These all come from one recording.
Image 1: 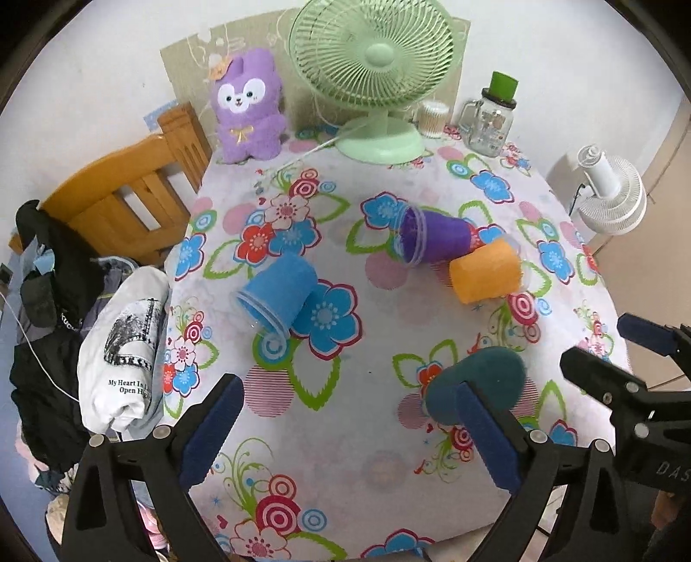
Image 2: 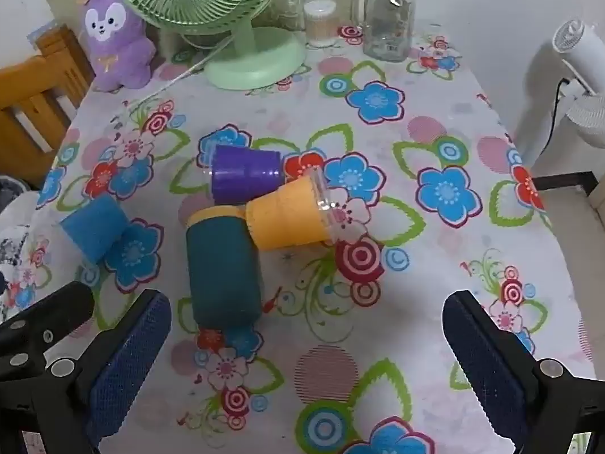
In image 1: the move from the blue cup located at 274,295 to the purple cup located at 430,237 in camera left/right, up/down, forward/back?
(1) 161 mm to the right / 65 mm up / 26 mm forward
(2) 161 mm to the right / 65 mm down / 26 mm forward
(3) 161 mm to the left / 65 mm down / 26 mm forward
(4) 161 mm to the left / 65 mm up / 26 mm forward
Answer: 1
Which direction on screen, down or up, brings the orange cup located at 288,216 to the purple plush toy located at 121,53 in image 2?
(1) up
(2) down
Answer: 1
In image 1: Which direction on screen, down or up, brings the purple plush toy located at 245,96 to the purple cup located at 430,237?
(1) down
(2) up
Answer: 1
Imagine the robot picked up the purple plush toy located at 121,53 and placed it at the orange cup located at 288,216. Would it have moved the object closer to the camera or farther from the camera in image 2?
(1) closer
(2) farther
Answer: 1
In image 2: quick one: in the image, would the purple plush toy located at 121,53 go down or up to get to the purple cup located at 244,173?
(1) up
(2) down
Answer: 2
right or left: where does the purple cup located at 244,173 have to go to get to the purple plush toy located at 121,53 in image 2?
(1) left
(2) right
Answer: 1
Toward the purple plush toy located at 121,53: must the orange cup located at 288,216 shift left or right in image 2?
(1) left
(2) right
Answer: 1
